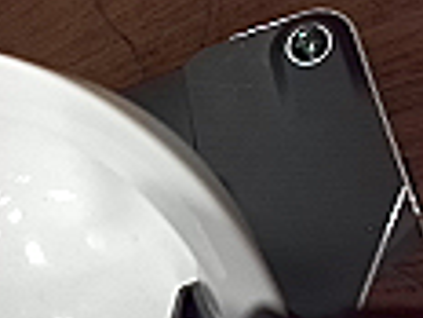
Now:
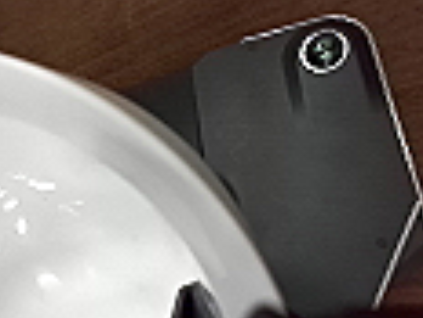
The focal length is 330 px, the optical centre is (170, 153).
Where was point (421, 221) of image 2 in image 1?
[406, 205]
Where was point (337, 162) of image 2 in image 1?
[325, 153]
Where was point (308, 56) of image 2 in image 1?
[293, 50]
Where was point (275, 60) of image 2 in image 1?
[262, 55]
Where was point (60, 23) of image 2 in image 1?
[55, 29]
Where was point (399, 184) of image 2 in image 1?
[384, 172]
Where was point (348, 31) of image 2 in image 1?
[330, 23]
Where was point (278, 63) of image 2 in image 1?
[265, 59]
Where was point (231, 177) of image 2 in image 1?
[224, 172]
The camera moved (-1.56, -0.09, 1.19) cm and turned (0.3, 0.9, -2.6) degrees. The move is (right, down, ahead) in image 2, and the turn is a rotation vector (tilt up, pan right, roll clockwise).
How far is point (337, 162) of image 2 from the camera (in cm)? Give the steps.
In image 1: (325, 153)
Lens distortion: small
Without the rotation = (325, 153) rotated by (-0.3, -0.9, 2.6) degrees = (319, 162)
Disparity in x = 319 − 337 = -18 px
Pixels from centre = 319 − 170 = 149 px
Depth = (focal length × move right − pixels from centre × move ahead) ÷ disparity = (330 × (-1.56) − 149 × 1.19) ÷ (-18) = (-514.8 − 177.31) ÷ (-18) = -692.11 ÷ (-18) = 38.5 cm
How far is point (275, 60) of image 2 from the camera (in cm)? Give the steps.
In image 1: (262, 55)
Lens distortion: small
Without the rotation = (262, 55) rotated by (-0.3, -0.9, 2.6) degrees = (261, 61)
Disparity in x = 261 − 275 = -14 px
Pixels from centre = 261 − 170 = 91 px
Depth = (focal length × move right − pixels from centre × move ahead) ÷ disparity = (330 × (-1.56) − 91 × 1.19) ÷ (-14) = (-514.8 − 108.29) ÷ (-14) = -623.09 ÷ (-14) = 44.5 cm
